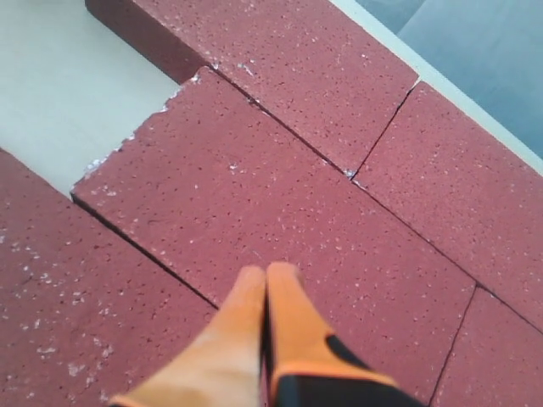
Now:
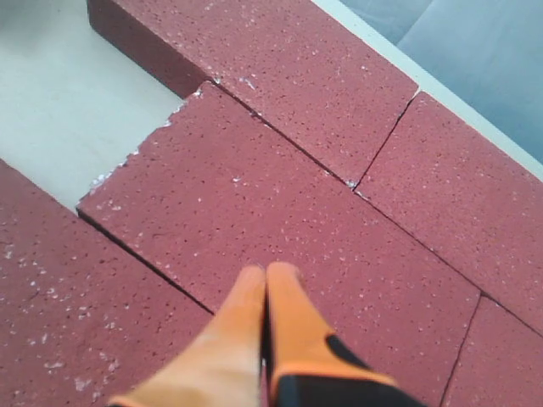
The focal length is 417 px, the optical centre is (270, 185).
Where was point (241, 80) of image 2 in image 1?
[239, 66]
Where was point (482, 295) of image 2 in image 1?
[477, 286]
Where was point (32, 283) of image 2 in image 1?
[25, 268]
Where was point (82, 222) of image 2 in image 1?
[77, 207]
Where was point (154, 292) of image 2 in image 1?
[149, 279]
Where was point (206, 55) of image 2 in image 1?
[204, 40]
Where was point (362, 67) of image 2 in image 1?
[362, 55]
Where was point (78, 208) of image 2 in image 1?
[72, 193]
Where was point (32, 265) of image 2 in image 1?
[25, 250]
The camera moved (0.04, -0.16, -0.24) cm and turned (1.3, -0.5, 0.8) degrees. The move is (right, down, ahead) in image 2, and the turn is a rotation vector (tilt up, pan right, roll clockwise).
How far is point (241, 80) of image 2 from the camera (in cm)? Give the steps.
In image 1: (239, 66)
Lens distortion: small
With the camera's turn undone = (239, 66) rotated by (-1.3, 0.5, -0.8) degrees = (241, 77)
Shift in y = 77 − 80 = -3 px, too small to triangulate
Depth ≈ 28.7 cm
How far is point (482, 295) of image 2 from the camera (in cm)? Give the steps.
In image 1: (477, 286)
Lens distortion: small
With the camera's turn undone = (477, 286) rotated by (-1.3, 0.5, -0.8) degrees = (484, 294)
Shift in x = 484 − 482 = 2 px, too small to triangulate
Depth ≈ 28.4 cm
